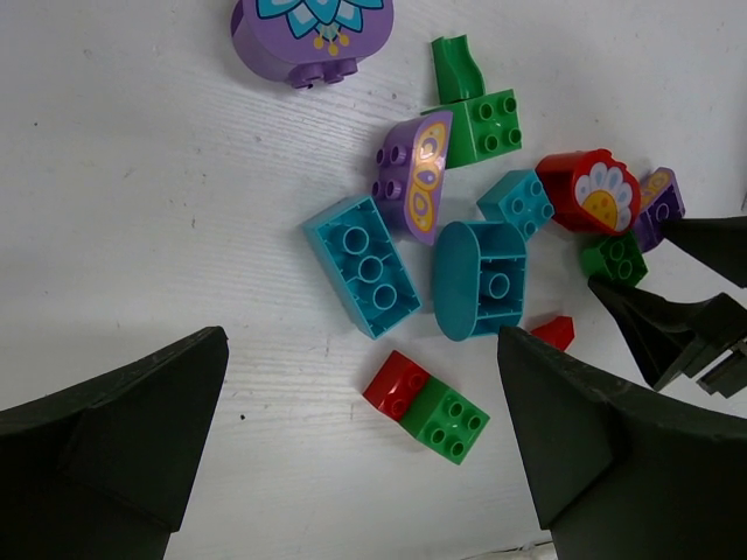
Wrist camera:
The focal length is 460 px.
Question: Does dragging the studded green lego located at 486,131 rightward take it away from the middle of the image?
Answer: yes

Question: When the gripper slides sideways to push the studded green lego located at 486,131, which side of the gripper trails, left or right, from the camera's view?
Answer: left

